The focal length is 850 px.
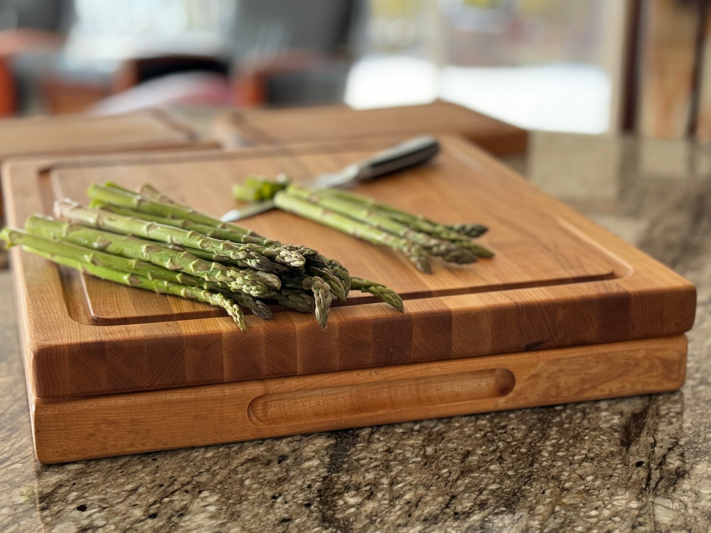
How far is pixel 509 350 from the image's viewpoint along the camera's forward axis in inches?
33.9

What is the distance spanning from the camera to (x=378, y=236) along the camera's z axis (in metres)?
1.01

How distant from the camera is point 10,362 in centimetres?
99

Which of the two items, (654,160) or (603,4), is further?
(603,4)

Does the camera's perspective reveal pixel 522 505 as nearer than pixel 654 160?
Yes

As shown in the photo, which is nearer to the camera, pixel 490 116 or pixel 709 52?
pixel 490 116

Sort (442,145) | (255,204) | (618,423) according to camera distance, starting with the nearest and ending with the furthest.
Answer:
(618,423) → (255,204) → (442,145)

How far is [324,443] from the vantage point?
823 millimetres

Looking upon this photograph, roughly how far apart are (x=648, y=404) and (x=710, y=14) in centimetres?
197

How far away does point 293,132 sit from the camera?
177 centimetres

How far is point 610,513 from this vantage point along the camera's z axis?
71 centimetres

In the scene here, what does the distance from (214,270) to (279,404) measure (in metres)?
0.15

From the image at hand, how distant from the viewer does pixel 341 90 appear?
14.1 feet

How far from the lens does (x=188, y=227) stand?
92cm

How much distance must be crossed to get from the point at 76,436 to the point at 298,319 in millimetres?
225

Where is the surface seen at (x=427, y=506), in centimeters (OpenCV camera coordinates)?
(6, 20, 72)

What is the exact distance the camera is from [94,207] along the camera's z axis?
1009mm

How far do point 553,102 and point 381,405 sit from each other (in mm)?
5561

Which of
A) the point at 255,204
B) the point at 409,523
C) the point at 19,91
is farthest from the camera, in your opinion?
the point at 19,91

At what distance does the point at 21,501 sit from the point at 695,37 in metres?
2.42

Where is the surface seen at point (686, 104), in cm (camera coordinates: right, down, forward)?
(99, -48, 254)

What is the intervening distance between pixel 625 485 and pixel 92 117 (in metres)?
1.47

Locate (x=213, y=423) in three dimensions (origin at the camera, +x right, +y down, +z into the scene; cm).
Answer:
(-13, 15, 80)
